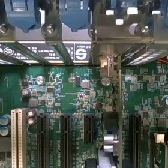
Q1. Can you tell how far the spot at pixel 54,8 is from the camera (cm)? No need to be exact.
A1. 10

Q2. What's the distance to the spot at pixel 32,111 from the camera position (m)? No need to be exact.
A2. 0.21

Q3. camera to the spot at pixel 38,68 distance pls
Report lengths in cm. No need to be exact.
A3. 21

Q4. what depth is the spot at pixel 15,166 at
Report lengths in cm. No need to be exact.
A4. 20

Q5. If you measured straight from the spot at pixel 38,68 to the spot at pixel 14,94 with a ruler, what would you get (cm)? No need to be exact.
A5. 3

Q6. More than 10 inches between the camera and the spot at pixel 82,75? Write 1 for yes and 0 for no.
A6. 0

